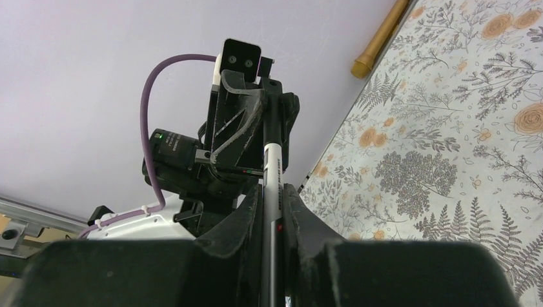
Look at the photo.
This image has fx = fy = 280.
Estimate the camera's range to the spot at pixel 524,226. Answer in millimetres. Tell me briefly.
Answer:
The distance between the lens and the spot at pixel 524,226 is 278 millimetres.
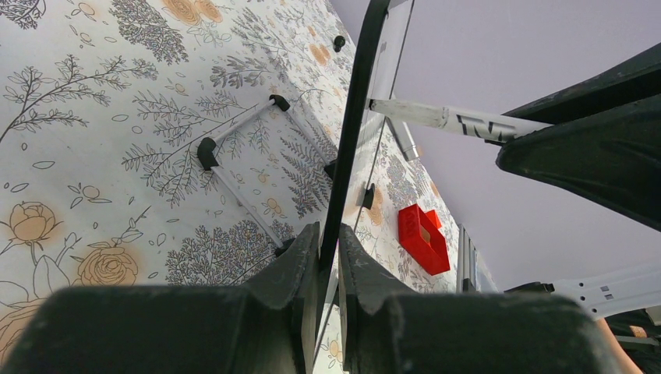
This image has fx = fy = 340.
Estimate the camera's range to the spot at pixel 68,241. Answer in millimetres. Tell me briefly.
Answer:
The distance between the lens and the spot at pixel 68,241 is 159 millimetres.
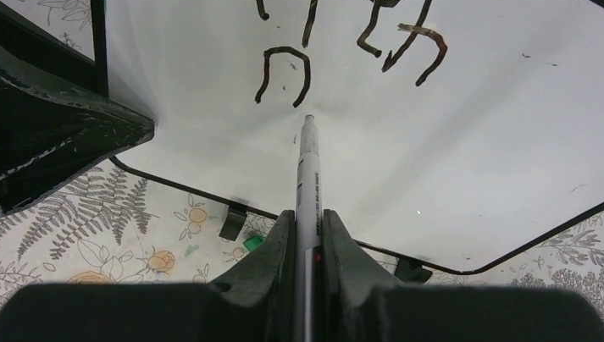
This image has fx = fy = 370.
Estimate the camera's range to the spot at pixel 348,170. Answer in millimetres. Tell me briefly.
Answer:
The distance between the lens and the spot at pixel 348,170 is 226 millimetres.
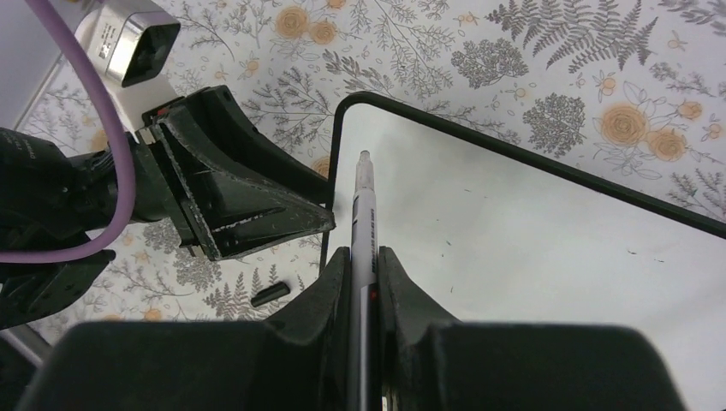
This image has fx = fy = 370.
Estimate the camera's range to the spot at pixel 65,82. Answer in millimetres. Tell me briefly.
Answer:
The distance between the lens and the spot at pixel 65,82 is 463 millimetres.
